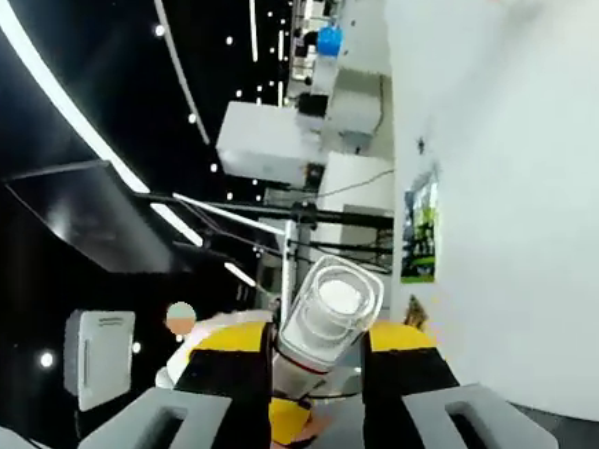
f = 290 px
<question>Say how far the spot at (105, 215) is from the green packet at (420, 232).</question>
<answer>Around 64.8 cm</answer>
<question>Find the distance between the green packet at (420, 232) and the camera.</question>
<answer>Around 37.2 cm</answer>
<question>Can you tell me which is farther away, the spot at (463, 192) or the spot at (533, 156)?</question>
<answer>The spot at (463, 192)</answer>
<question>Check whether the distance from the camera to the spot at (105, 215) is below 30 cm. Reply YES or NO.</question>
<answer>NO</answer>
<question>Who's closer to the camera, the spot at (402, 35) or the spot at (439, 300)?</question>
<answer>The spot at (439, 300)</answer>
